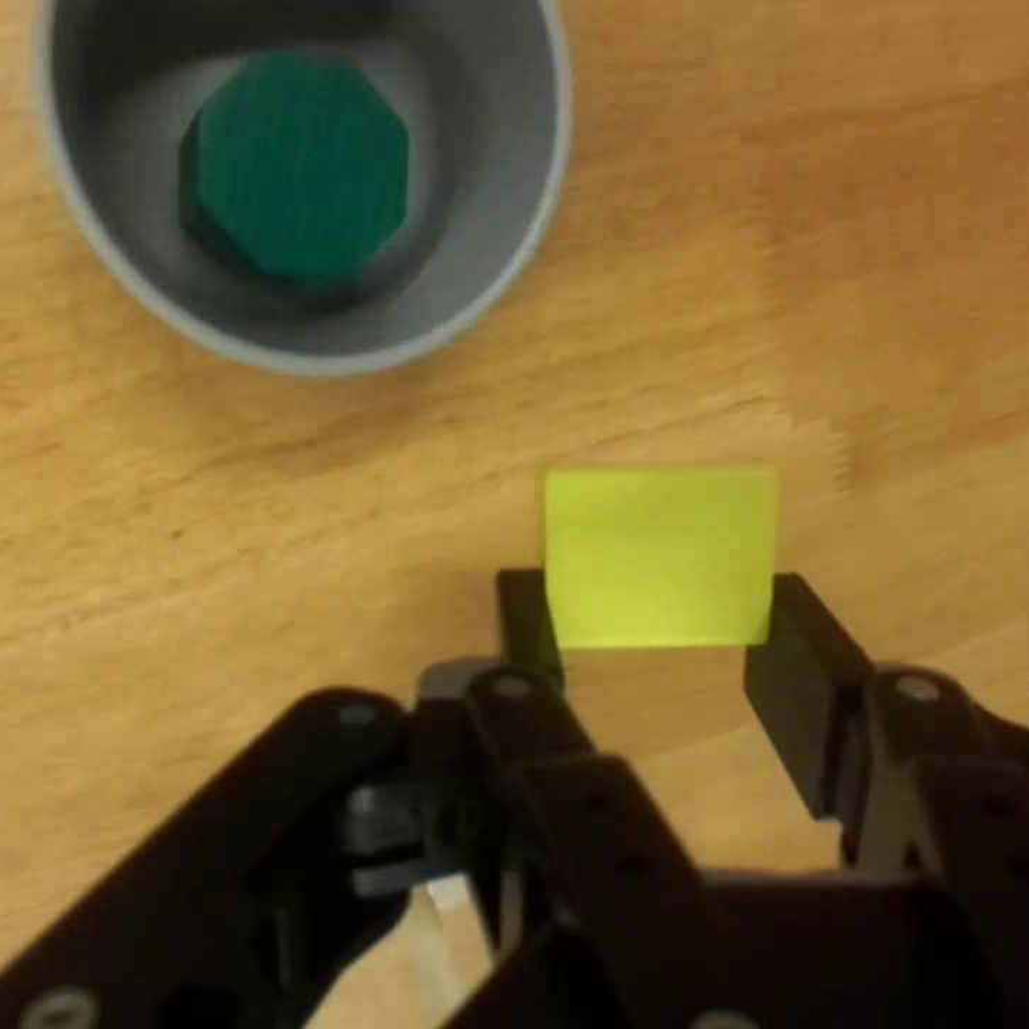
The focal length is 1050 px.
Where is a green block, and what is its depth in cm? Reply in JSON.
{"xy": [299, 137], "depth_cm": 18.6}
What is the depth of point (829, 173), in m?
0.27
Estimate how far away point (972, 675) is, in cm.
31.5
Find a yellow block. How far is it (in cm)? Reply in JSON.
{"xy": [660, 533], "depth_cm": 15.0}
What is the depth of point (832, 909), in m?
0.09
